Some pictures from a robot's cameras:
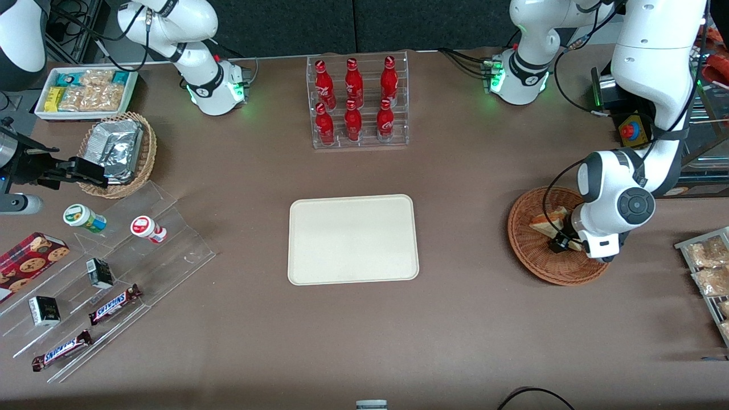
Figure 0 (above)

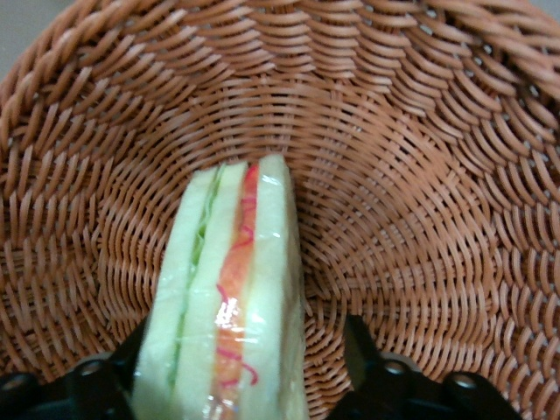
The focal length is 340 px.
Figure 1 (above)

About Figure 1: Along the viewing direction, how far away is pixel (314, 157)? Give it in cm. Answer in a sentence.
I'd say 16.2 cm.
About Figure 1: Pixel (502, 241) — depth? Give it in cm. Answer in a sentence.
It's roughly 15.5 cm from the lens.
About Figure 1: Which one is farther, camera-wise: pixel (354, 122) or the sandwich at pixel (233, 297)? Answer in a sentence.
Pixel (354, 122) is deeper.
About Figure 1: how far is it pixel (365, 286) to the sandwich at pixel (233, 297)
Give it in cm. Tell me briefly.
Just about 8.0 cm.
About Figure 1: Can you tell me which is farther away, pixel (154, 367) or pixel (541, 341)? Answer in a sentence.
That would be pixel (541, 341).
